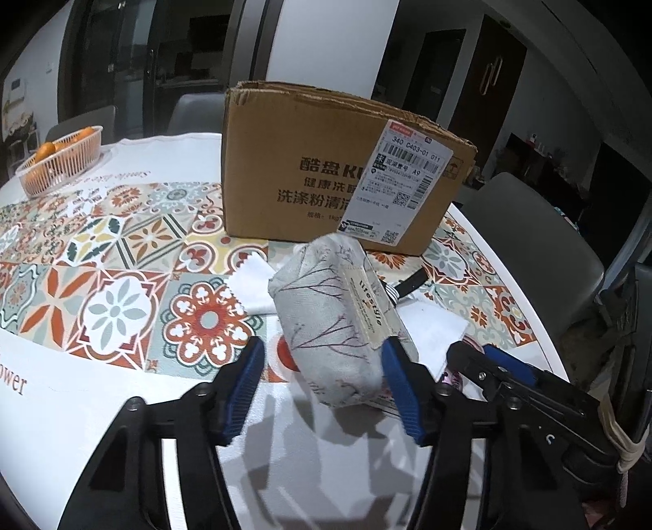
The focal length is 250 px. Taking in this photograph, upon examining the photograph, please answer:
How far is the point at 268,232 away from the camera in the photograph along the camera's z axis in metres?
0.251

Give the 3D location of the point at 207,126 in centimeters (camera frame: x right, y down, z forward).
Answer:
(-30.6, -40.0, 52.5)

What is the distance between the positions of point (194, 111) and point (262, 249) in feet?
1.860

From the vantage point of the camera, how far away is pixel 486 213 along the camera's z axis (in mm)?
460

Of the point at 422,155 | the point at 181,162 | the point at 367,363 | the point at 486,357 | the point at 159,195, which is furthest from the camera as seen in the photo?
the point at 181,162

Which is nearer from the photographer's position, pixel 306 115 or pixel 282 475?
pixel 282 475

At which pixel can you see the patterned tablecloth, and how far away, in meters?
(122, 253), 0.203 meters

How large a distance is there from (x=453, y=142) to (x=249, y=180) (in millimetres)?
192

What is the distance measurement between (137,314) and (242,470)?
0.146m

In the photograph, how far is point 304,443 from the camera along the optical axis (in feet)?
0.437

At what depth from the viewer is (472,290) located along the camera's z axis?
27.8 cm

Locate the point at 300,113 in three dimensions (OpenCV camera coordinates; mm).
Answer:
(-17, -127, 165)

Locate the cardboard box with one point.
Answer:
(326, 171)

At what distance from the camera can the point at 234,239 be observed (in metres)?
0.252

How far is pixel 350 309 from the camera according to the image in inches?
4.65

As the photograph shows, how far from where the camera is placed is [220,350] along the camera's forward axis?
16.6 centimetres

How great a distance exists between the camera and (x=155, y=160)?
37.1cm

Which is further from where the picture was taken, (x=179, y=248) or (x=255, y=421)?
(x=179, y=248)

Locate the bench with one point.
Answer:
(82,408)

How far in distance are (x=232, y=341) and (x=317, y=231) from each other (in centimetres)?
13.9
